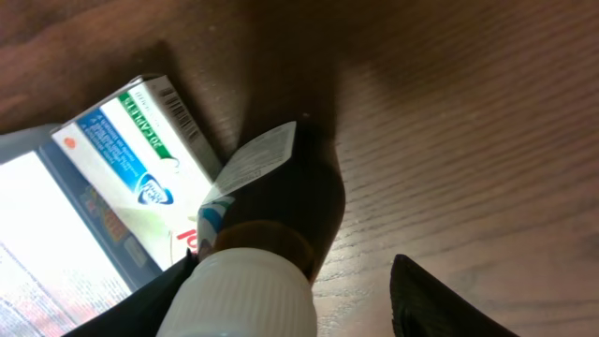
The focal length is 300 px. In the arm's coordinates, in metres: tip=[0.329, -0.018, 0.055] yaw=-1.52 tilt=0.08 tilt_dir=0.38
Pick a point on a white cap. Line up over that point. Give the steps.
White cap: at (244, 295)
Going straight down, the gripper lands at: (300, 188)
Offset right in the picture ≈ -0.008 m
Offset up in the picture ≈ 0.023 m (measured in the arm's xy plane; from this camera angle, the point appears below the landing spot)
Picture right, in the arm's axes = (cos(yaw), sin(yaw)) = (cos(-1.52), sin(-1.52)) = (0.051, -0.999)
Picture up, in the arm's axes = (-sin(yaw), cos(yaw)) = (0.999, 0.051)
Move = offset right · picture right + offset up · picture up = -0.008 · (0.051, -0.999) + 0.023 · (0.999, 0.051) = (0.023, 0.009) m
Goal = tip + move = (0.329, -0.018) + (0.023, 0.009) = (0.352, -0.009) m
Distance to move = √(0.023² + 0.009²) = 0.025 m
Lined up before the move (within 0.02 m)? 0.025 ≥ 0.02, so no
